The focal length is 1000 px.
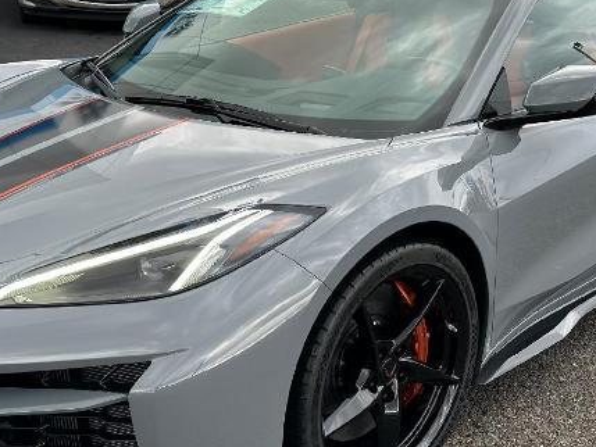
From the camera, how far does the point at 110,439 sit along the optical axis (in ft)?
6.69

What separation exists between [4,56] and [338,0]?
6.81 metres

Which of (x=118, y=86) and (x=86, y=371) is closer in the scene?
(x=86, y=371)

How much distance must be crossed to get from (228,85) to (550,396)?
4.52 ft

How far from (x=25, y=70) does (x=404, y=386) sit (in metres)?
1.93

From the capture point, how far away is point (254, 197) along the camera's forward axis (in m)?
2.25

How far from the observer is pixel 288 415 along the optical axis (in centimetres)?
218

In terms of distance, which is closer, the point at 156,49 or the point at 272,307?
the point at 272,307

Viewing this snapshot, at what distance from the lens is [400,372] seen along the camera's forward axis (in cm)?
246

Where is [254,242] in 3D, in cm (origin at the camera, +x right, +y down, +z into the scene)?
(-9, 4, 215)

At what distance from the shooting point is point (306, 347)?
2.15 m

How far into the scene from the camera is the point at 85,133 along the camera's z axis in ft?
9.01

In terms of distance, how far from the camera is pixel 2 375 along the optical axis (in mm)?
1997

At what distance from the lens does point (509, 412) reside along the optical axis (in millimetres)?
2991

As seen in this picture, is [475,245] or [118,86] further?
[118,86]

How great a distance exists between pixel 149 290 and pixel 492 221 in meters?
0.99

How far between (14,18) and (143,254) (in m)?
10.5

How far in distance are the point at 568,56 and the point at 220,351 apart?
1734 mm

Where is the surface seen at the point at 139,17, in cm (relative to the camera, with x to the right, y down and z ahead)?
(-62, -81, 400)

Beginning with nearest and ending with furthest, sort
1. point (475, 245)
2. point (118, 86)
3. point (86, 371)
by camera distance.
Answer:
point (86, 371) → point (475, 245) → point (118, 86)

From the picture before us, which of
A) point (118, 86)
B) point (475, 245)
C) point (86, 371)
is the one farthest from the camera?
point (118, 86)

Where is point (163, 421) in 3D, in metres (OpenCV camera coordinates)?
(-0.26, 0.39, 1.99)

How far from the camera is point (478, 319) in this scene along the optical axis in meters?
2.66
